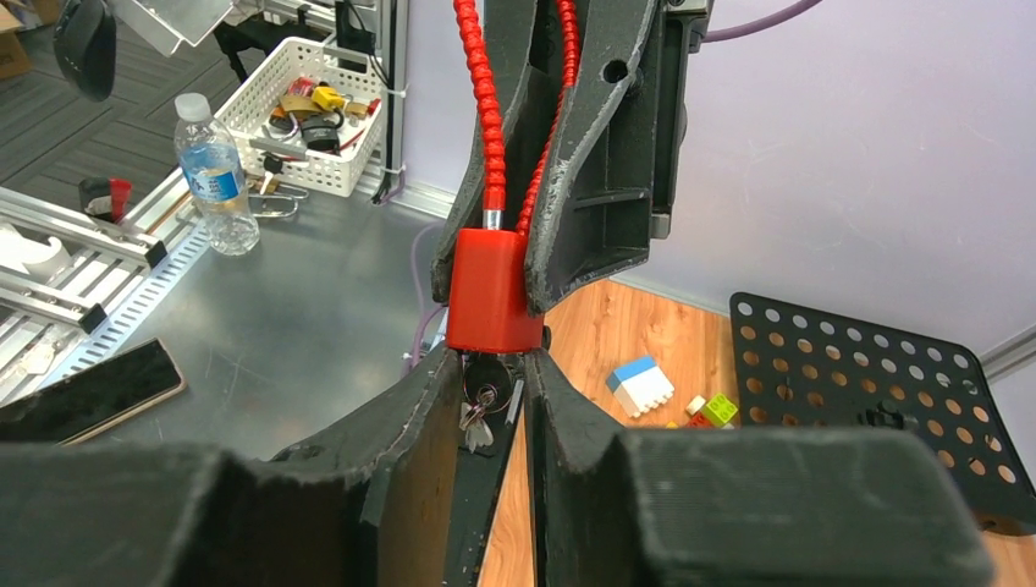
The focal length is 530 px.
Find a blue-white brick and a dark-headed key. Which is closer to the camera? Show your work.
Blue-white brick: pixel (640, 385), depth ≈ 67.9 cm
Dark-headed key: pixel (484, 378), depth ≈ 13.9 cm
Comparison: 13.9 < 67.9
Closer: dark-headed key
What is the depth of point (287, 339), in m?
0.657
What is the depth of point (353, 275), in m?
0.737
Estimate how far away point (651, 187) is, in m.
0.182
